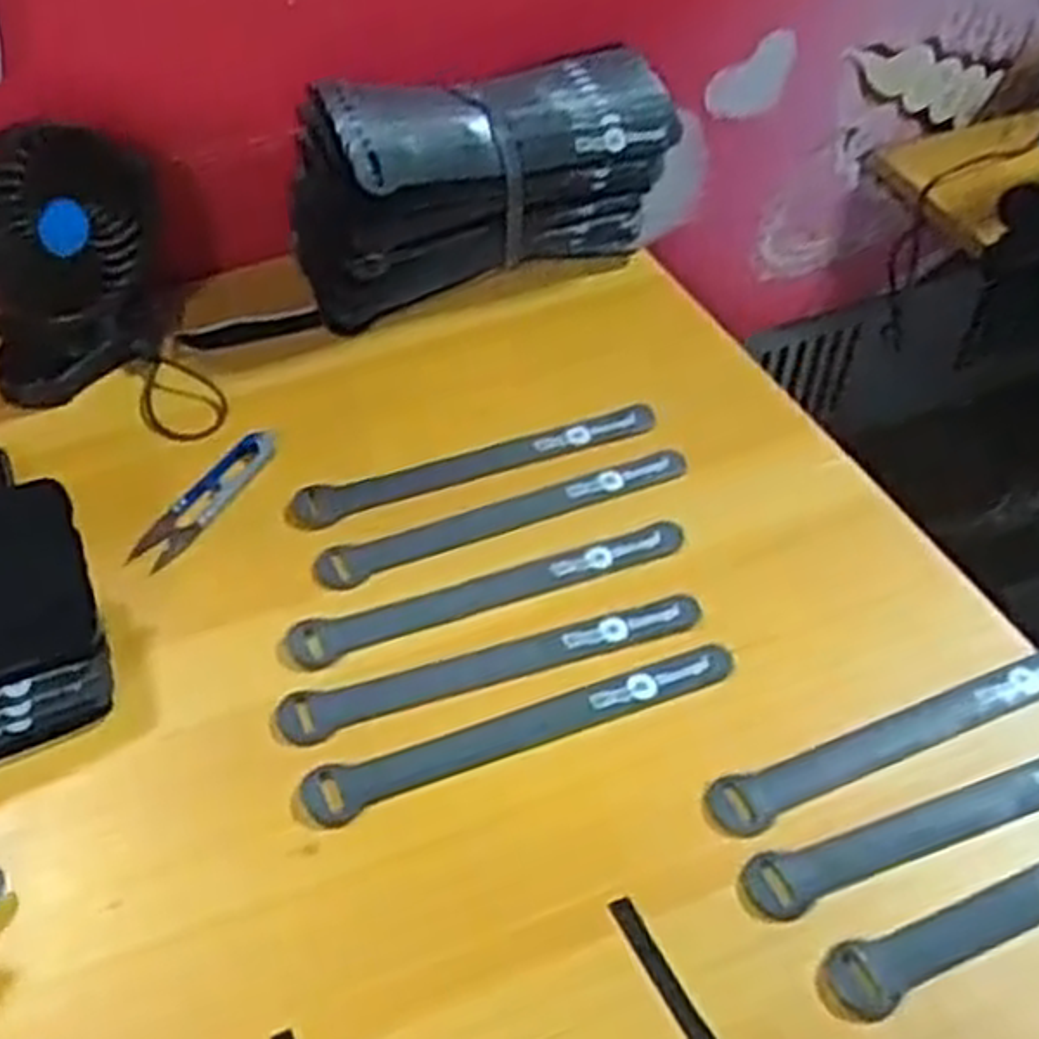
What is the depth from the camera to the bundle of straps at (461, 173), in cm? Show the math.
Edges: (290, 190), (678, 141)
Actual span across the line of sight ≈ 22.8 cm
Span in pixels = √((678 - 290)² + (190 - 141)²) = 391 px
Focal length ≈ 1230 px
Distance from the camera = focal length × actual span / span in pixels = 1230 × 22.8 / 391 = 71.7 cm
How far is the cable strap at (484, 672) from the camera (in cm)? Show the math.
Edges: (273, 727), (699, 619)
Actual span across the line of sight ≈ 19.6 cm
Span in pixels = √((699 - 273)² + (727 - 619)²) = 439 px
Distance from the camera = focal length × actual span / span in pixels = 1230 × 19.6 / 439 = 54.9 cm
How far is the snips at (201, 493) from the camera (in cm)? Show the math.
Edges: (259, 430), (134, 560)
Actual span across the line of sight ≈ 9.2 cm
Span in pixels = √((259 - 134)² + (560 - 430)²) = 180 px
Distance from the camera = focal length × actual span / span in pixels = 1230 × 9.2 / 180 = 62.9 cm
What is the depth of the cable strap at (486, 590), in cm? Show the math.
Edges: (284, 653), (684, 540)
Actual span across the line of sight ≈ 19.5 cm
Span in pixels = √((684 - 284)² + (653 - 540)²) = 416 px
Distance from the camera = focal length × actual span / span in pixels = 1230 × 19.5 / 416 = 57.7 cm
